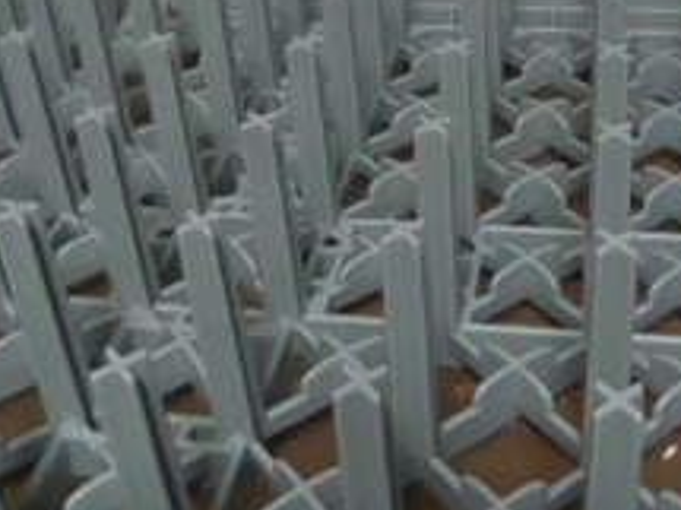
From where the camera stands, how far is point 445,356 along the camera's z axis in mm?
342

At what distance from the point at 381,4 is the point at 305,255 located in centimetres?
16.9

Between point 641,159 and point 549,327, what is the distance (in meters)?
0.118

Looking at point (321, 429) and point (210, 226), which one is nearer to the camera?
point (210, 226)

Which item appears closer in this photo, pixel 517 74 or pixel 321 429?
pixel 321 429

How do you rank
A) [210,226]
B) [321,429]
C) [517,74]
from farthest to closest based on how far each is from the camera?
[517,74]
[321,429]
[210,226]

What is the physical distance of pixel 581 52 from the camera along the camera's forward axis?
0.496 metres

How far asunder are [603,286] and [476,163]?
0.551ft

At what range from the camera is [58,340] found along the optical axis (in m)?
0.310

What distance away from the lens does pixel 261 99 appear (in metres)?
0.485

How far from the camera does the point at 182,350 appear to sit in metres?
0.347

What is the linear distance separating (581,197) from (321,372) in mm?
139

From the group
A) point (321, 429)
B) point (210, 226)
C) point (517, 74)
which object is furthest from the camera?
point (517, 74)

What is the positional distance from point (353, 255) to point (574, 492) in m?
0.128

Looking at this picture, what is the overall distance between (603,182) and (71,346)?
0.623ft

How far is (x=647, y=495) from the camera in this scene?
0.936ft

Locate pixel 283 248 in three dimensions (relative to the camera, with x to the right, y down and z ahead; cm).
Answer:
(-1.8, -0.3, 34.0)

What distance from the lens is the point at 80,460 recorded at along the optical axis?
32.3 centimetres

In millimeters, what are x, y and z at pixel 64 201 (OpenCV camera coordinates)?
(-109, -22, 422)

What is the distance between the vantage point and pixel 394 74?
50.3 centimetres

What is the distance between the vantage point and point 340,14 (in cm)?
43.3

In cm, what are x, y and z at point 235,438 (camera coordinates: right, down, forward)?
(-3.0, 5.3, 31.3)
